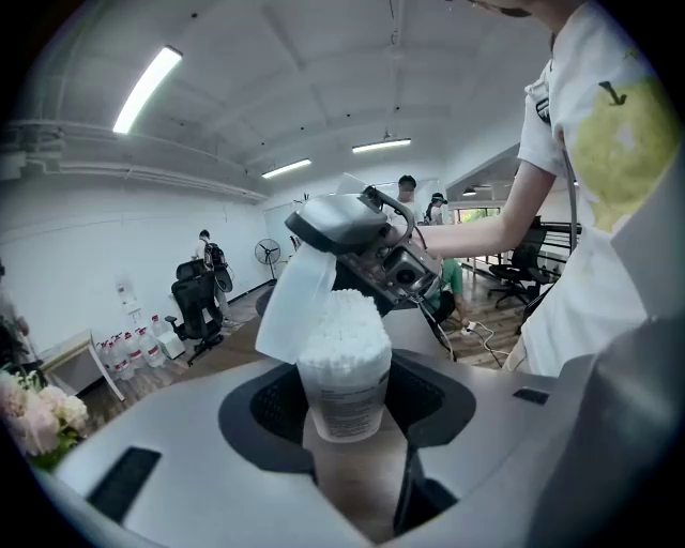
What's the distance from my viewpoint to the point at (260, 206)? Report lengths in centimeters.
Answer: 447.9 centimeters or so.
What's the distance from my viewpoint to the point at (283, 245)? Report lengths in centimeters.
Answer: 457.5 centimeters or so.
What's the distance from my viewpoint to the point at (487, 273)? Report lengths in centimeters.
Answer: 238.5 centimeters or so.
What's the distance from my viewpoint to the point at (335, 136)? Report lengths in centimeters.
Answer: 315.4 centimeters or so.
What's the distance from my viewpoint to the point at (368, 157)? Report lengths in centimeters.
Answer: 368.1 centimeters or so.
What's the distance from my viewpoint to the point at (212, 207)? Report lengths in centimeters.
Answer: 289.8 centimeters or so.
